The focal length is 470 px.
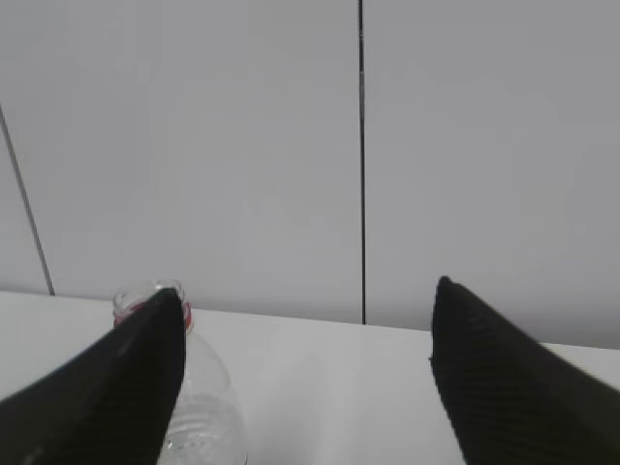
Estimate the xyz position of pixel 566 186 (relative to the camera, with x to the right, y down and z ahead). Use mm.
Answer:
(237, -26, 447)

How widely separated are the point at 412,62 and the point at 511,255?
0.219 metres

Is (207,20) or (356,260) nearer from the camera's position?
(207,20)

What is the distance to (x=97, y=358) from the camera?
0.273 feet

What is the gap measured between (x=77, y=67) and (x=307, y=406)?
1.302 feet

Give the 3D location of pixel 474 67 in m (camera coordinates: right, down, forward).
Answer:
(0.140, -0.128, 0.415)

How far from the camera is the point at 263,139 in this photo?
1.565ft

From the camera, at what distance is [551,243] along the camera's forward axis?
1.553 feet

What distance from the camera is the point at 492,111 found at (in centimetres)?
42.8

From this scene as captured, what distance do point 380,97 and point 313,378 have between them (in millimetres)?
273

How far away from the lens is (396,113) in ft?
1.452

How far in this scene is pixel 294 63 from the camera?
0.439m

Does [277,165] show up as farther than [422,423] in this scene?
Yes

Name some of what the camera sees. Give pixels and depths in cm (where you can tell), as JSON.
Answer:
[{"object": "white tabletop", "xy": [329, 388], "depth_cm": 44.4}, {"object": "pale grey panelled wall", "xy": [243, 145], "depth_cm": 48.4}, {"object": "clear plastic bottle", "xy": [199, 408]}]

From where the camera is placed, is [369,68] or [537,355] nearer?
[537,355]

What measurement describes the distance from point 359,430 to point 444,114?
11.25 inches

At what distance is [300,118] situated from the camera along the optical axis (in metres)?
0.460

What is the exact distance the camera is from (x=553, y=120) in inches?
16.66
